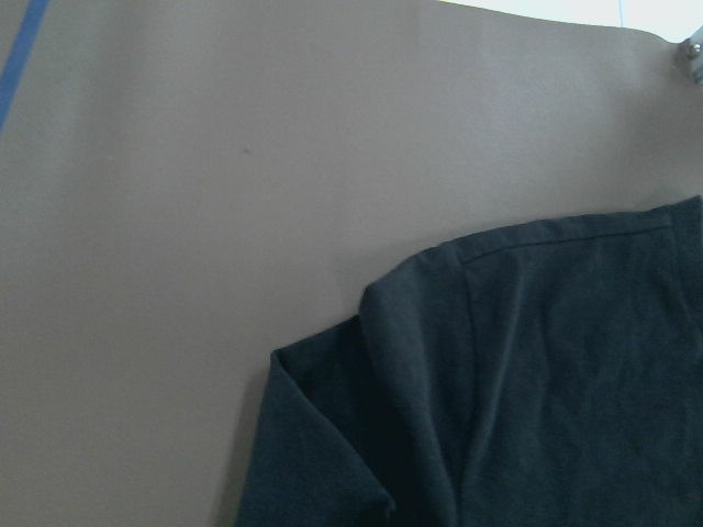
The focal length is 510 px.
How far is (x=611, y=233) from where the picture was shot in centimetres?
26.6

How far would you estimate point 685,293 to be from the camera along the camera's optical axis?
0.263m

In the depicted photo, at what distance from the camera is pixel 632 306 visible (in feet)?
0.851

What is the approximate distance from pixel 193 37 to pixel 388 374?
19.6 centimetres

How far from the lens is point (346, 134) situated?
0.854ft

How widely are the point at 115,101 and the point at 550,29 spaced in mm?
244

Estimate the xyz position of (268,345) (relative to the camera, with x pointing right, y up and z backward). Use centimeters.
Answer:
(-3.7, -3.5, -22.6)

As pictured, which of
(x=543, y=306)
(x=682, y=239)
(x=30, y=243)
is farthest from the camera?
(x=682, y=239)

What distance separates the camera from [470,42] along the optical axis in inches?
11.33

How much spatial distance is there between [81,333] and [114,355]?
0.056 feet

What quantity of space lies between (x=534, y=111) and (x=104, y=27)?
22.9 cm

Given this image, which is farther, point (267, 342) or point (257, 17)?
point (257, 17)

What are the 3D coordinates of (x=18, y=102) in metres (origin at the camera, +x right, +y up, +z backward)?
(-0.157, 0.077, -0.239)

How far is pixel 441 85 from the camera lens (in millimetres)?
277

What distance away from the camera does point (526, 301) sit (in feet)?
0.814

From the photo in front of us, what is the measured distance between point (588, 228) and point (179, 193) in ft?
0.671

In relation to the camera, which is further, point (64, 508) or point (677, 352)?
point (677, 352)

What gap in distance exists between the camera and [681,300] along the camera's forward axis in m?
0.262

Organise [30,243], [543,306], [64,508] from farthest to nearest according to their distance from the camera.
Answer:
[543,306] → [30,243] → [64,508]

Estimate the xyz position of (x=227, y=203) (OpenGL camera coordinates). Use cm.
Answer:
(-5.9, 3.0, -24.1)

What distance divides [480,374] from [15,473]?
0.196m

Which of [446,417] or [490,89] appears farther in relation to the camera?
[490,89]

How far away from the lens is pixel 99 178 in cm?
23.5
